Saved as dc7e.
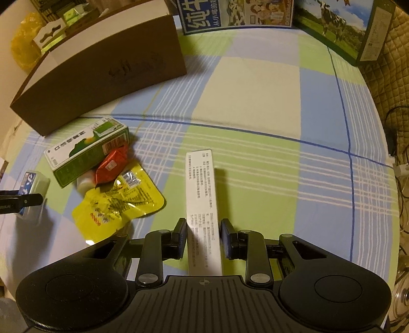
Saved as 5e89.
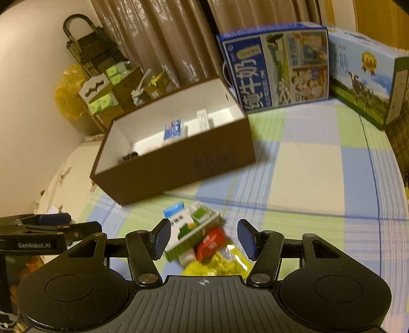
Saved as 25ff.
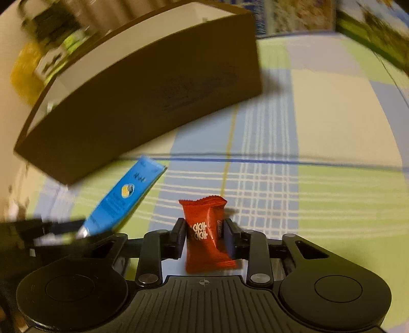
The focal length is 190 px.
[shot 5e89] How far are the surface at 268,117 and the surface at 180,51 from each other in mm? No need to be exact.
The real-world distance between the surface at 268,117 and the surface at 180,51 is approximately 1390 mm.
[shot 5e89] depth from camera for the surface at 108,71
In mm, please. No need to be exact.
Measured from the camera, the surface at 108,71 is 1249 mm away.
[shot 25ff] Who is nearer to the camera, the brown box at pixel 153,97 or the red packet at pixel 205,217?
Looking at the brown box at pixel 153,97 and the red packet at pixel 205,217, what sits nearer the lens is the red packet.
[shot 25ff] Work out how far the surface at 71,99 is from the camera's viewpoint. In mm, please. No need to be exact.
The surface at 71,99 sits 149 mm from the camera.
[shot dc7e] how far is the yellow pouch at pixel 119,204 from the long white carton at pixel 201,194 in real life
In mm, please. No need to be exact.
The segment joining the long white carton at pixel 201,194 and the yellow pouch at pixel 119,204 has a length of 104 mm.
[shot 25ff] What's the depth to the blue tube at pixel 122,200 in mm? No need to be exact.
The depth of the blue tube at pixel 122,200 is 203 mm.
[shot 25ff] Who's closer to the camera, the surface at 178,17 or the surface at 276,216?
Of the surface at 276,216 and the surface at 178,17, the one nearer the lens is the surface at 276,216.
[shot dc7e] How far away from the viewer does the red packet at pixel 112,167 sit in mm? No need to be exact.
The distance between the lens and the red packet at pixel 112,167 is 207 mm.
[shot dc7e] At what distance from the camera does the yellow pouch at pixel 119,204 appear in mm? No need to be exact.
The z-distance from the camera to the yellow pouch at pixel 119,204 is 193 mm.
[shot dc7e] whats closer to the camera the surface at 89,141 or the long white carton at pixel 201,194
Of the surface at 89,141 and the long white carton at pixel 201,194, the shallower in depth is the long white carton at pixel 201,194.
